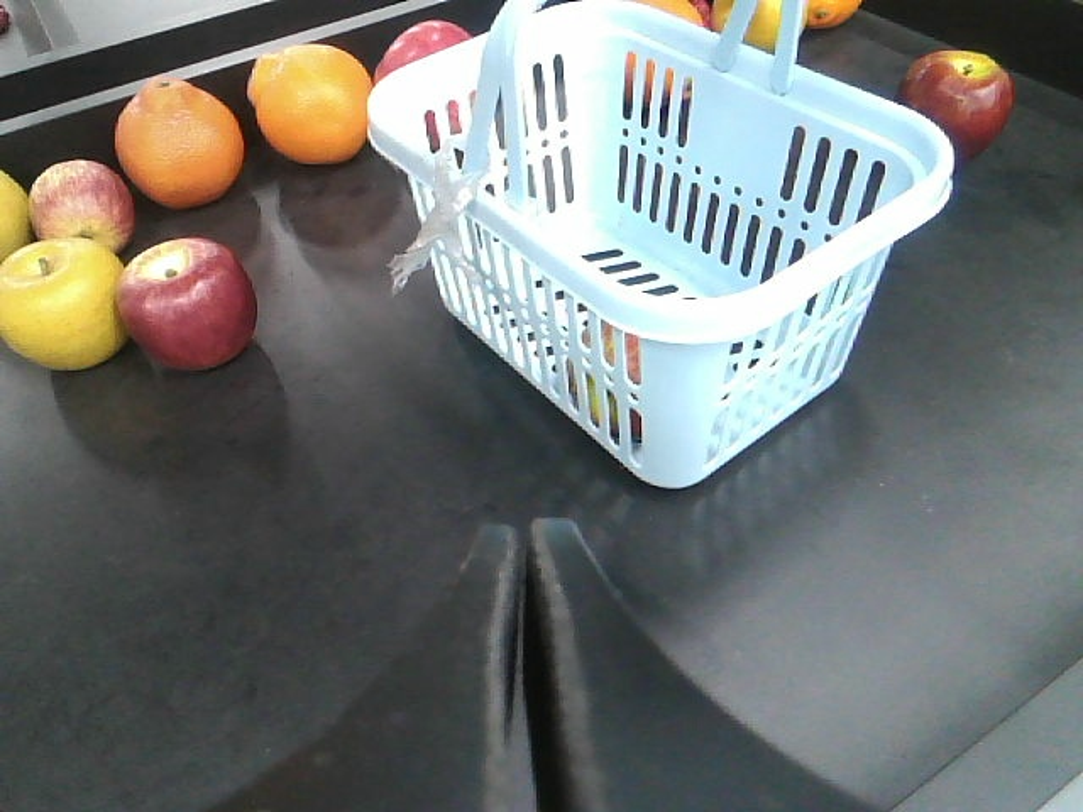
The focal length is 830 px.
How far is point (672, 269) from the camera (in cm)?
57.0
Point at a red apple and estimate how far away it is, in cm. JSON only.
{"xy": [186, 295], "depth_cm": 50.0}
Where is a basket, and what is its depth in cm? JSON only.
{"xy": [664, 210], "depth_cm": 56.2}
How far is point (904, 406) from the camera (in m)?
0.474
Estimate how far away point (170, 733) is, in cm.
37.7
